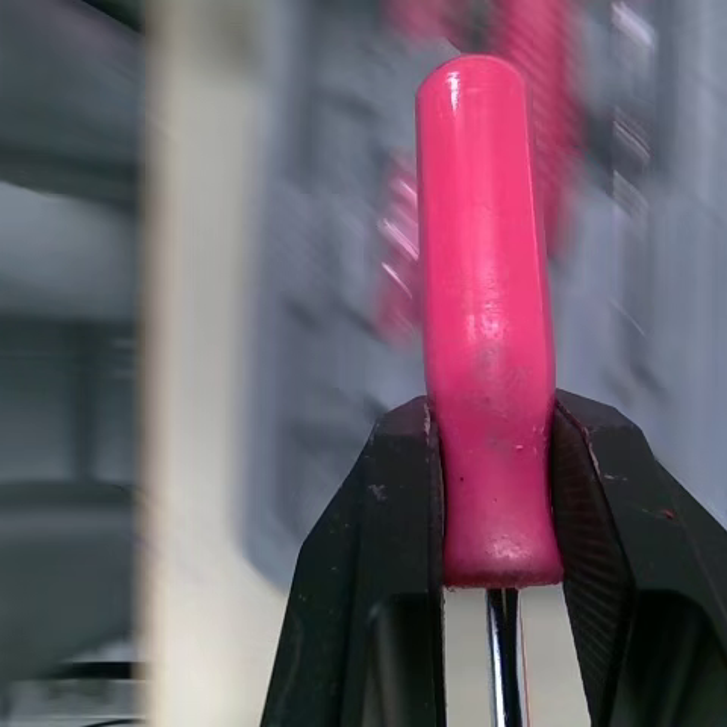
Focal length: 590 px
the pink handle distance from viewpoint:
9.0 cm
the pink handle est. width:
1.9 cm
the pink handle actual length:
8.2 cm
